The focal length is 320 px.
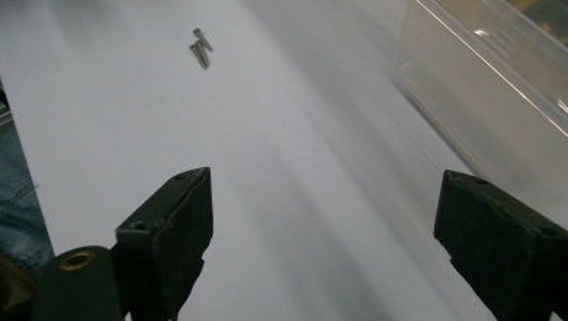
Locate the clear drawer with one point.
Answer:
[509,82]

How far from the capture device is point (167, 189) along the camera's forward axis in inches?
3.29

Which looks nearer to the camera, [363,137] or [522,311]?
[522,311]

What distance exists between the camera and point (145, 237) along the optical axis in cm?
6.5

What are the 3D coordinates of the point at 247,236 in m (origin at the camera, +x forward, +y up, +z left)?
(0.188, -0.045, 0.021)

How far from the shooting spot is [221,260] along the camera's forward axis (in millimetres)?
184

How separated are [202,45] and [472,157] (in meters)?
0.217

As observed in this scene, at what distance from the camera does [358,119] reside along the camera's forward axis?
213 mm

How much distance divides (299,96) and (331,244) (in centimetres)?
10.7

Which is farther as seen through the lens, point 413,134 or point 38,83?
point 38,83

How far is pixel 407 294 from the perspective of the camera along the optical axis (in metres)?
0.164

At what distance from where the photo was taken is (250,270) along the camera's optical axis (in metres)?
0.179

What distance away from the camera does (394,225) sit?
180mm

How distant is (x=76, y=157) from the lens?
22.9cm

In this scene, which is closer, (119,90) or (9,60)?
(119,90)

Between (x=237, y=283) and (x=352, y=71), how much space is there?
164mm

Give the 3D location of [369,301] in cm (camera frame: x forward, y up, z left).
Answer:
(16.5, -7.5, -4.6)

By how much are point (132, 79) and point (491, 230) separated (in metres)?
0.261
